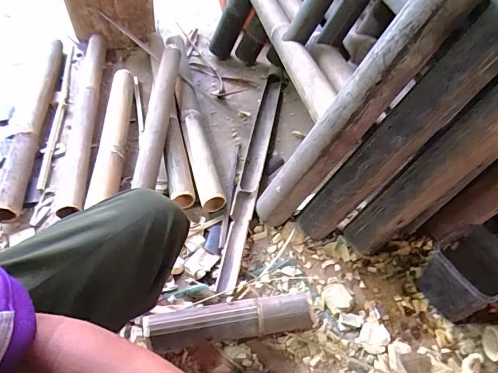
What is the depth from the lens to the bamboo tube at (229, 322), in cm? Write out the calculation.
Opposite edges: (144, 335), (311, 308)
Physical span across the line of sight ≈ 27.1 cm
Span in the image = √((311 - 144)² + (335 - 308)²) = 169 px
Focal length ≈ 380 px
Depth = focal length × physical span / span in the image = 380 × 27.1 / 169 = 60.9 cm
